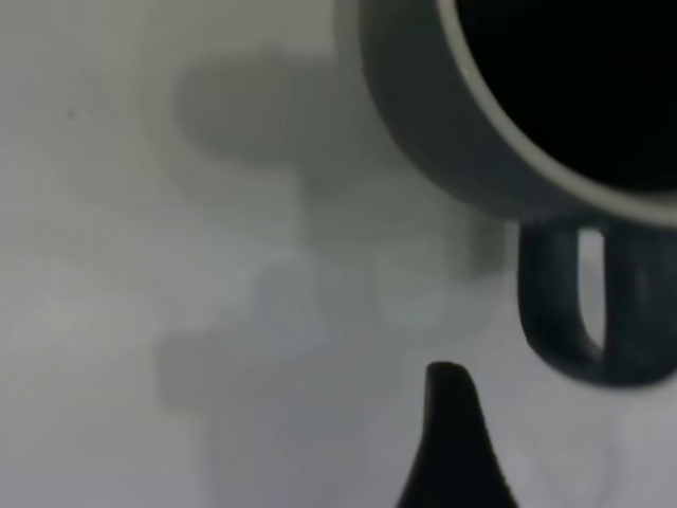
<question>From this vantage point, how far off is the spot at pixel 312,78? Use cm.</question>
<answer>19.6</answer>
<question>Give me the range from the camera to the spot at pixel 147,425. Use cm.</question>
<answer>21.3</answer>
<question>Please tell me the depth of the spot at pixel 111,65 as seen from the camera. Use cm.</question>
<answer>19.5</answer>
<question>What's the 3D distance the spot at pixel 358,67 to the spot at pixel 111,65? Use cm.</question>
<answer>7.3</answer>
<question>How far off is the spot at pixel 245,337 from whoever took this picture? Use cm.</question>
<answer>20.9</answer>
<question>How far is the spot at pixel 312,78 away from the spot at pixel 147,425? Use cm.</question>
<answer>12.3</answer>
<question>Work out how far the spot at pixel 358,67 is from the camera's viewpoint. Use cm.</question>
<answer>19.5</answer>
